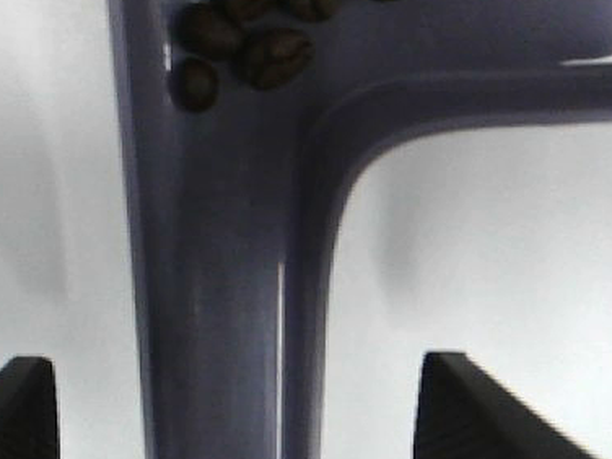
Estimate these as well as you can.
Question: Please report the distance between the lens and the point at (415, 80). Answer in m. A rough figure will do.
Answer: 0.16 metres

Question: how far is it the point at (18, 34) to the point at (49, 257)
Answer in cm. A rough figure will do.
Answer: 5 centimetres

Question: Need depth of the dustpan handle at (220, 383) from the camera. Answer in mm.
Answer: 183 millimetres

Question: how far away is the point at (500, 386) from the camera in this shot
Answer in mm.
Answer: 109 millimetres

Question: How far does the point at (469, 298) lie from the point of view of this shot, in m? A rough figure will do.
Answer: 0.19 metres

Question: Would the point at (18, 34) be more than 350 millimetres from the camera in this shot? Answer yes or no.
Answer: no

